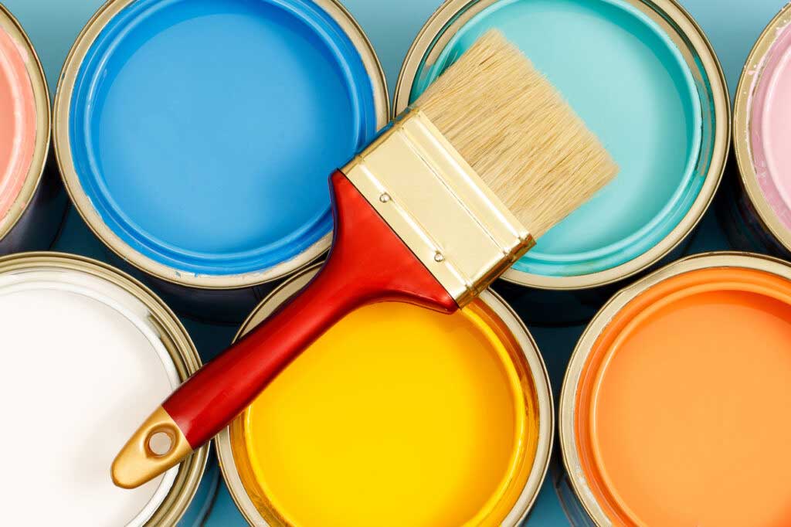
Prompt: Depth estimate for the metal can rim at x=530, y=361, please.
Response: 0.383 metres

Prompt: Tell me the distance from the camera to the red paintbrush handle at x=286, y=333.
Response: 0.348 metres

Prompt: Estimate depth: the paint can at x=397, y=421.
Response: 0.390 metres

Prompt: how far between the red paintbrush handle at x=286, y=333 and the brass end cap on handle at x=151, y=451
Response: 0.057 metres

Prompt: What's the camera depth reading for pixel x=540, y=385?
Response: 0.381 metres

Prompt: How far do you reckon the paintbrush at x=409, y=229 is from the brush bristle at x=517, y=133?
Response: 0.050 metres

